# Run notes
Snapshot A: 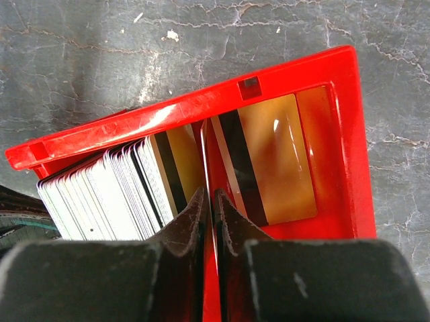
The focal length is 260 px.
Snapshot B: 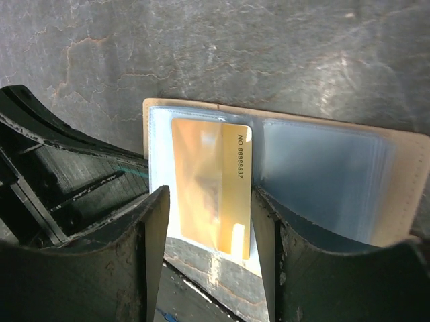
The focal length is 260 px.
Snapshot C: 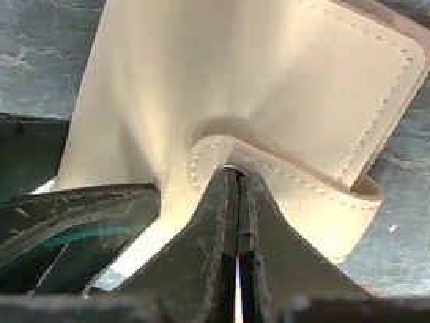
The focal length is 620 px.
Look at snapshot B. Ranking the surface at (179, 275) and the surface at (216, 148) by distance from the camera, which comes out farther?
the surface at (179, 275)

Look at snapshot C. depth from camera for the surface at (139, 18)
approx. 14.8 centimetres

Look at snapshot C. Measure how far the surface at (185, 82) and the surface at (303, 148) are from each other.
approx. 3.3 centimetres

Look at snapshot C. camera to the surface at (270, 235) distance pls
approx. 10.4 centimetres

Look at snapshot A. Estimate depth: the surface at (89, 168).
approx. 13.5 centimetres

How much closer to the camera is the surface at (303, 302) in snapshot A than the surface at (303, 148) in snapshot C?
11.6 centimetres

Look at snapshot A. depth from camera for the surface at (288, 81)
approx. 8.9 centimetres

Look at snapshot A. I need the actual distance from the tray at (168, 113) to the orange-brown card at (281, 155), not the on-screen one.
approx. 9.6 centimetres

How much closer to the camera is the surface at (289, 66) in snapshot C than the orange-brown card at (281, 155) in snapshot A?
3.3 centimetres

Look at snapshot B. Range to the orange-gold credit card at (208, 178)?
approx. 15.9 centimetres

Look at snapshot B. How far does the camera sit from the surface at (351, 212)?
approx. 12.3 centimetres

